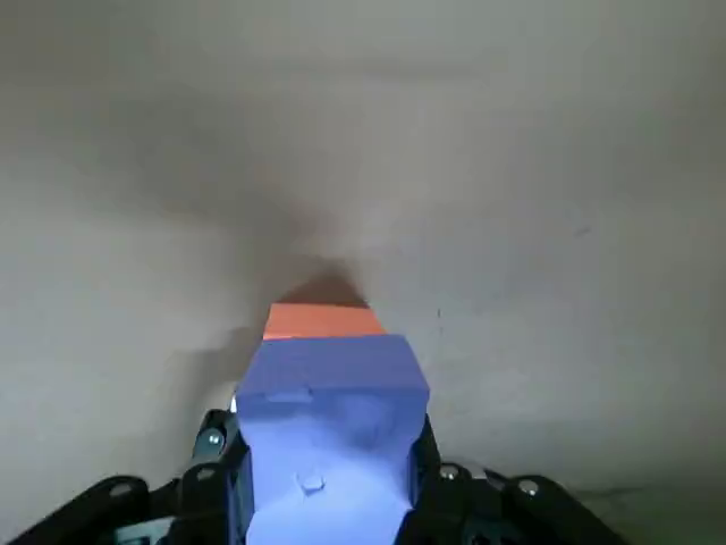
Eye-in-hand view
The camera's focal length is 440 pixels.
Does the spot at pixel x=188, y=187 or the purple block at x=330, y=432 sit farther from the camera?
the spot at pixel x=188, y=187

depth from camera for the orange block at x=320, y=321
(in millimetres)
227 mm

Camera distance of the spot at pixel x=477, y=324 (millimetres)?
279 mm

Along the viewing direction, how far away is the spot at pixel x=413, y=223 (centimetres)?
26.2 cm

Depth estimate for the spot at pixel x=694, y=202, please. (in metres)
0.283 m

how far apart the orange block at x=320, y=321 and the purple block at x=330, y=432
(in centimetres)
10.1 cm

